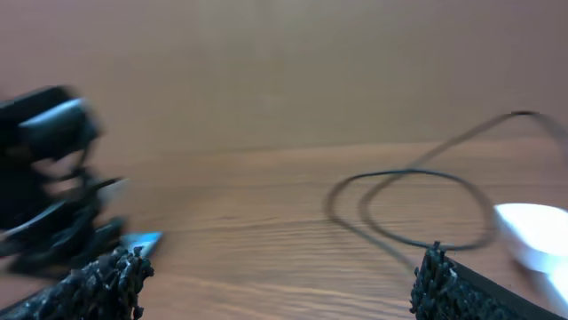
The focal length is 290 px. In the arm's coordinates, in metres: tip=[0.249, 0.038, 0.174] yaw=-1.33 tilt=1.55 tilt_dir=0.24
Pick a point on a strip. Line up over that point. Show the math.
Strip: at (532, 233)
Where the gripper would land: below the image
Gap right in the image ~ 0.214 m
Gap up in the image ~ 0.138 m
Image right, in the arm's axes = (cos(yaw), sin(yaw)) = (cos(-1.33), sin(-1.33)) = (0.238, -0.971)
Image up, in the arm's axes = (-sin(yaw), cos(yaw)) = (0.971, 0.238)
Move = gap right * image right + gap up * image up = 0.214 * (0.238, -0.971) + 0.138 * (0.971, 0.238) = (0.185, -0.175) m
New position = tip + move = (0.249, 0.038) + (0.185, -0.175) = (0.434, -0.137) m
Length of the move = sqrt(0.185**2 + (-0.175)**2) = 0.255 m
Already lined up (within 0.02 m)? 0.255 >= 0.02, so no
